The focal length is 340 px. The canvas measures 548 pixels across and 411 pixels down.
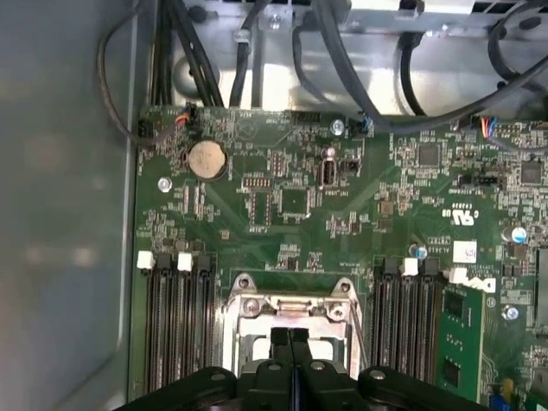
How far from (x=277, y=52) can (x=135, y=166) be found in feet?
0.35

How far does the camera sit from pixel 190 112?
6.84 inches

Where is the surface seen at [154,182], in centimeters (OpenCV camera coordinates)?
(-6.7, -1.3, 19.1)

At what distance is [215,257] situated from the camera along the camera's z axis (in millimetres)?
189

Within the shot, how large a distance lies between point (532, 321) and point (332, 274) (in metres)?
0.12

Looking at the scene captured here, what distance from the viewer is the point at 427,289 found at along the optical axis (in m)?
0.18

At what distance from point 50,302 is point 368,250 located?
0.493 ft

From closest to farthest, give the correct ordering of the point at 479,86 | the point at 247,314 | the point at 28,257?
1. the point at 28,257
2. the point at 247,314
3. the point at 479,86

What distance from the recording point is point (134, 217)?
0.627ft

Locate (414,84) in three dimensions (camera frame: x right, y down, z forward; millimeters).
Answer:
(84, -72, 205)

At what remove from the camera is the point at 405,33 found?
20.2 cm

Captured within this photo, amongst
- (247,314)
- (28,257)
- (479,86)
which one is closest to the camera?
(28,257)

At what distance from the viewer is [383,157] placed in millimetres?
191

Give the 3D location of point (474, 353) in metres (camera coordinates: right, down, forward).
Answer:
(0.093, 0.068, 0.157)

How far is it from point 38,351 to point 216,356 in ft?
0.30

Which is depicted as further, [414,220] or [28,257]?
[414,220]

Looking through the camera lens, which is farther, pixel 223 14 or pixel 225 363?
pixel 223 14

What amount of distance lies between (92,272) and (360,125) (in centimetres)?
14.7

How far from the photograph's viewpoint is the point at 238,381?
10.9cm

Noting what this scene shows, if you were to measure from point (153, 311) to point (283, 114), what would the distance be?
13.0 centimetres

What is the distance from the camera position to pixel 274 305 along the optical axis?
0.602ft

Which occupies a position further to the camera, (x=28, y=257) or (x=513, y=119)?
(x=513, y=119)

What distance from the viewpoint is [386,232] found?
0.624 feet
